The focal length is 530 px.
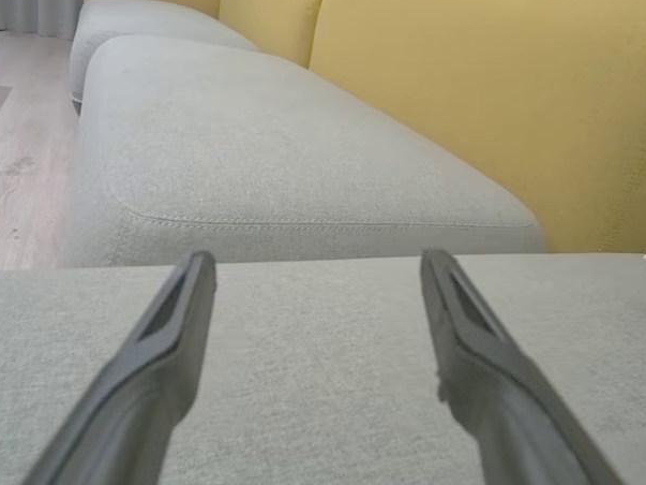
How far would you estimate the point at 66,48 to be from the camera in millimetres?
2737

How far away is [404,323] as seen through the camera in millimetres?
297

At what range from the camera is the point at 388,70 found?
1127 mm

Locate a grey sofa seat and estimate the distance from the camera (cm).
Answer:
(271, 136), 64.0 cm

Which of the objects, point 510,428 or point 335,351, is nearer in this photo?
point 510,428

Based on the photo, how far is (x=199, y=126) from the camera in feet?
2.093

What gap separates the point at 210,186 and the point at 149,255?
9.4 centimetres

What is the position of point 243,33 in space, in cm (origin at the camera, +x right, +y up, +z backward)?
(-31.6, 83.4, -205.7)

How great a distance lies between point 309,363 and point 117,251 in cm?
28.7

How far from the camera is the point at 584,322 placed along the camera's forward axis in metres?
0.341

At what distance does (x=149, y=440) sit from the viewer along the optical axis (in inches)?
2.77

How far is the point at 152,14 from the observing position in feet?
5.970

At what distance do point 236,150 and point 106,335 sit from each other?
0.370m

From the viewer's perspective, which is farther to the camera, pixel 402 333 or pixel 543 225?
pixel 543 225

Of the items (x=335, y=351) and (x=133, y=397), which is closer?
(x=133, y=397)

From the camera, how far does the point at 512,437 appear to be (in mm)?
67

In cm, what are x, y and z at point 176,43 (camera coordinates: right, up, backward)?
(-34.7, 47.2, -121.6)

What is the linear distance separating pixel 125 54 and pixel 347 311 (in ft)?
3.214
